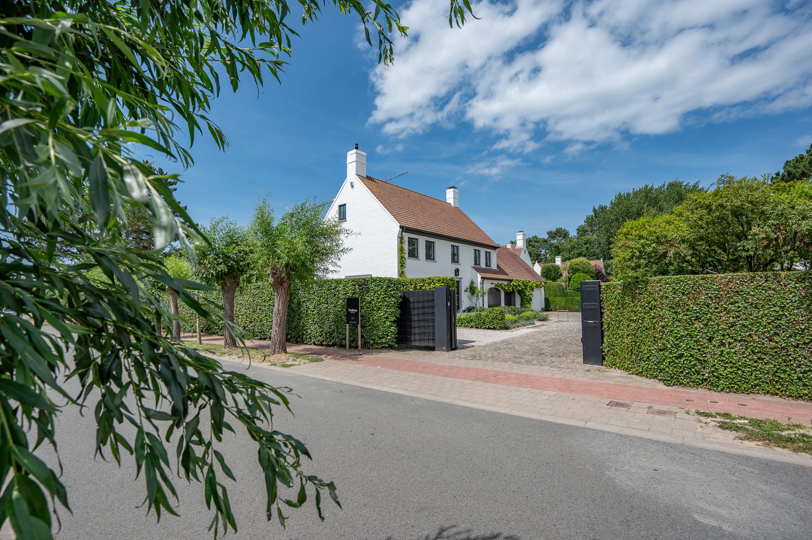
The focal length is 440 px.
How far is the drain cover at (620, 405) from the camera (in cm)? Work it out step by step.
Opposite edges: (607, 402), (631, 406)
Real span ~ 37.7 cm
Apparent span = sqrt((631 - 607)**2 + (406 - 402)**2) = 24 px
Distance = focal length * real span / apparent span = 440 * 37.7 / 24 = 691.2 cm
